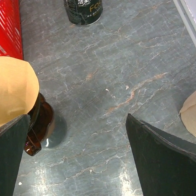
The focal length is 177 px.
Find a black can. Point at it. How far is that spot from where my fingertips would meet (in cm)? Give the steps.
Where the fingertips would meet: pixel (76, 119), depth ≈ 14.9 cm
Black can: pixel (84, 8), depth ≈ 43.1 cm
Ahead = object depth − fingertip depth = 43.1 − 14.9 = 28.2 cm
Right of the fingertips ≈ 1.5 cm
Down from the fingertips ≈ -23.9 cm
Straight-line distance = √(ahead² + right² + down²) = √(28.2² + 1.5² + (-23.9)²) = 37.0 cm
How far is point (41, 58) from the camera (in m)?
0.481
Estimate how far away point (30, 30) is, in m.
0.518
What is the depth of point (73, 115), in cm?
41.5
